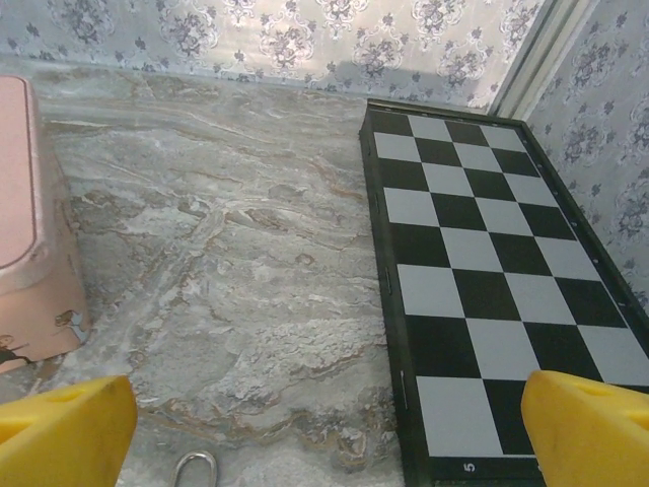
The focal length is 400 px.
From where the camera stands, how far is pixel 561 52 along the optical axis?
0.48 m

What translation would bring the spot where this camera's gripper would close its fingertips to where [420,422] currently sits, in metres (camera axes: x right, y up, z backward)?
(0.048, -0.058, -0.112)

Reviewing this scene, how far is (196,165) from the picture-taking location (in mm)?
366

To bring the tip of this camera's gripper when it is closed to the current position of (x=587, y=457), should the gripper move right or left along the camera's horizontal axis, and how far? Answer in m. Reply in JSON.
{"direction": "right", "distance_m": 0.048}

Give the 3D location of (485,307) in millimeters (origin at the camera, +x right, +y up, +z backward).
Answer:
(105, -42, -260)

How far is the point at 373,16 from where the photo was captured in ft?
1.54

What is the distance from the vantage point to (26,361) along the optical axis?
0.23 meters

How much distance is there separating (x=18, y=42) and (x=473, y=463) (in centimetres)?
60.8

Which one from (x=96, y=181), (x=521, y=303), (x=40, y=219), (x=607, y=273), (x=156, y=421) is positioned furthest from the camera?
(x=96, y=181)

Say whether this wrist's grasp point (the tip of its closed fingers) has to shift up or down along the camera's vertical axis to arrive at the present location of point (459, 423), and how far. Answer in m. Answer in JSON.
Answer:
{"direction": "down", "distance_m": 0.059}

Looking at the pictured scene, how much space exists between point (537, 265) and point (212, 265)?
0.797 ft

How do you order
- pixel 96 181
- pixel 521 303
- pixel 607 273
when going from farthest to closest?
pixel 96 181
pixel 607 273
pixel 521 303

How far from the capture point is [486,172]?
36.2 centimetres

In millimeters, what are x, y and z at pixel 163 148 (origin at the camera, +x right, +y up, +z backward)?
(-154, 91, -374)

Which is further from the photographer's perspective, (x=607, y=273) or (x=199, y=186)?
(x=199, y=186)

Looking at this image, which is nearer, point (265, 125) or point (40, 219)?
point (40, 219)

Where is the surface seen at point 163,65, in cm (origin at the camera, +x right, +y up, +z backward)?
(-20.1, 22.1, -48.7)

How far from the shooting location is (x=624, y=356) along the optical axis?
252mm

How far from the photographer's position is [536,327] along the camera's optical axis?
25.6 centimetres

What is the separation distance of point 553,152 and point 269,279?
40.5cm

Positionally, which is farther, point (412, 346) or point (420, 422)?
point (412, 346)

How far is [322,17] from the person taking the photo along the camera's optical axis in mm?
464

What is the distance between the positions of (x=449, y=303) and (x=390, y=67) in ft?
1.23

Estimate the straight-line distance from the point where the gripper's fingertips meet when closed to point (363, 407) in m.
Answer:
0.17

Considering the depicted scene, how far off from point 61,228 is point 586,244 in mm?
379

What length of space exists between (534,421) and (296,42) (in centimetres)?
49.3

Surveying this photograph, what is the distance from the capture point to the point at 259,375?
0.813 ft
